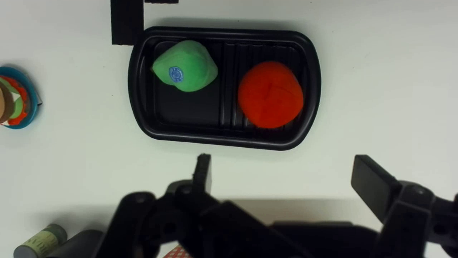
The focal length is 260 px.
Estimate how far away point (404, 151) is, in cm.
35.6
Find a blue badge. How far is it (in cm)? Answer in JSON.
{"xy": [175, 72], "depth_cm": 31.6}
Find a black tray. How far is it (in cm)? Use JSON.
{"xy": [198, 116], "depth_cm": 38.5}
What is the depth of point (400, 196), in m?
0.111
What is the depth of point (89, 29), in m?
0.381
